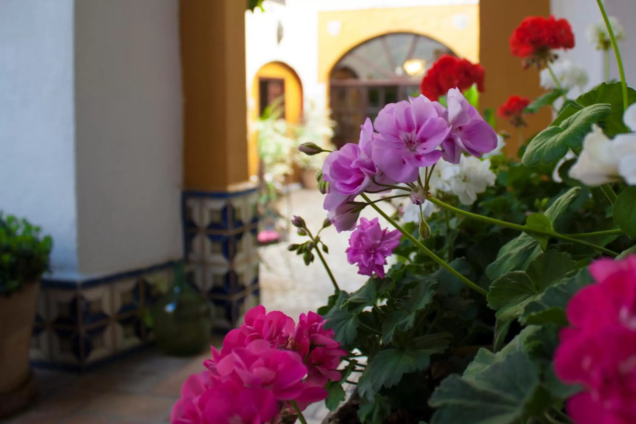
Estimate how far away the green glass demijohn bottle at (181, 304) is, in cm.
260.5
